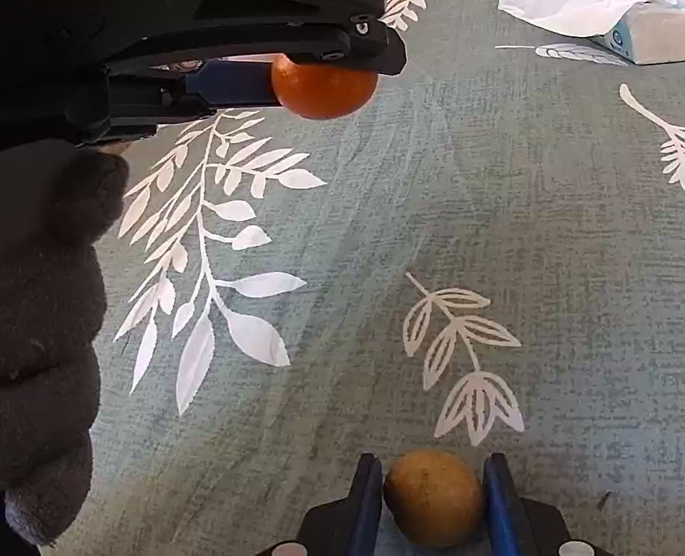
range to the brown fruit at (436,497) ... 9.7 cm
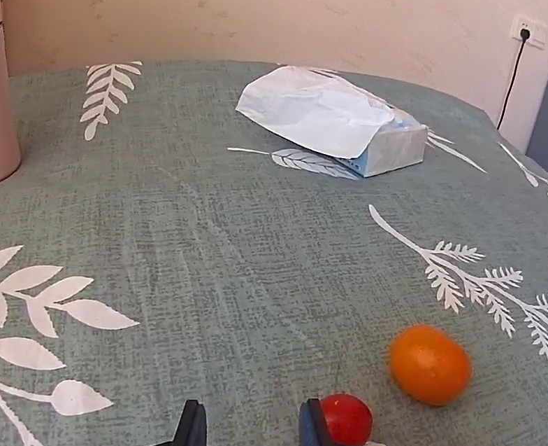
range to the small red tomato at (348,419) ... 15.8 cm
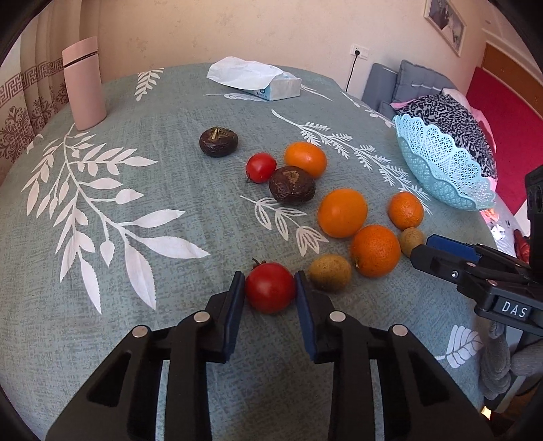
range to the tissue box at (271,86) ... 29.7 cm
